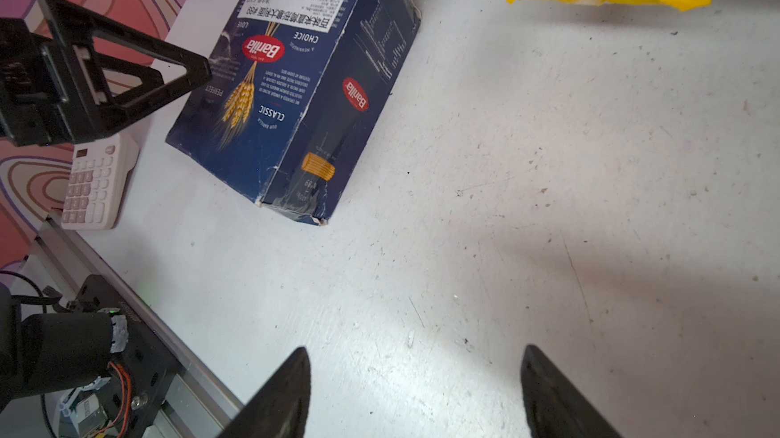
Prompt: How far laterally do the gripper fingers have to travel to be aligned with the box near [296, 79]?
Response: 0.085 meters left, more or less.

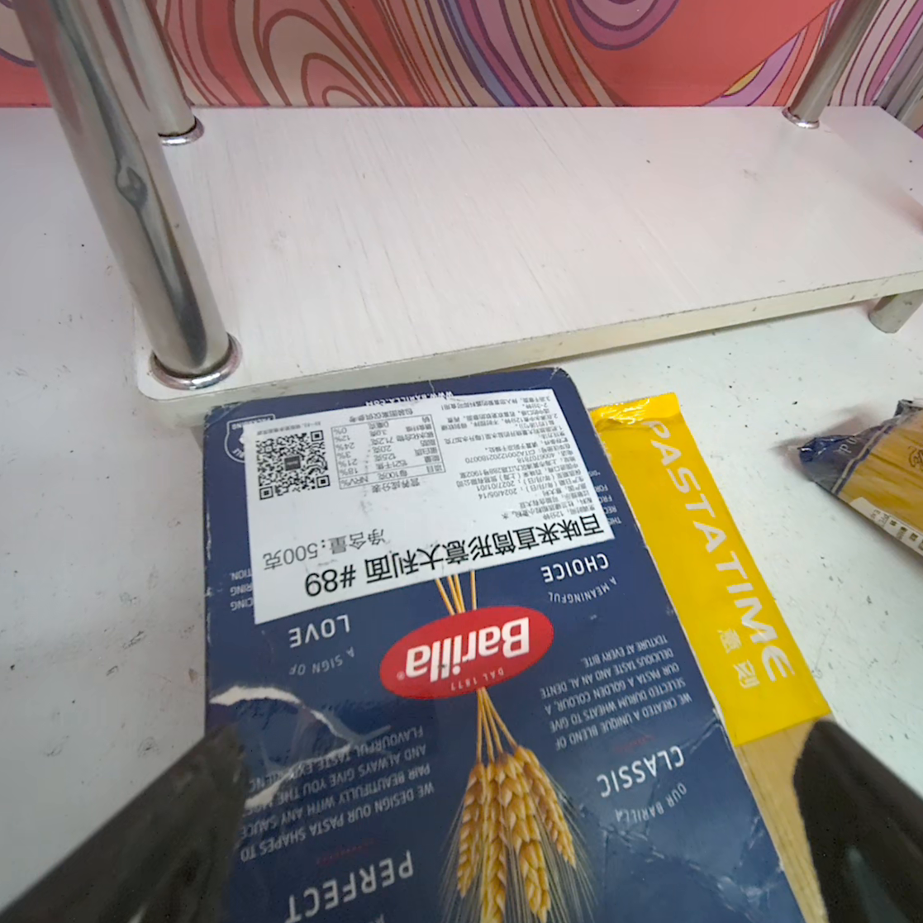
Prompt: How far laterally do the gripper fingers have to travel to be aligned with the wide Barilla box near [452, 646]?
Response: 0.019 meters left, more or less.

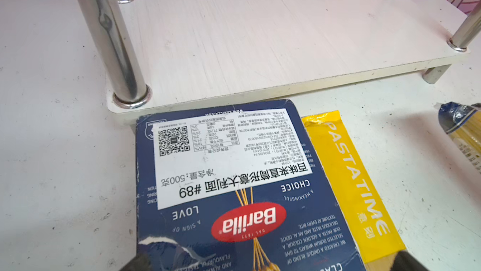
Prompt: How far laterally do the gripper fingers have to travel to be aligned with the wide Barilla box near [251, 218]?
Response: 0.012 meters left, more or less.

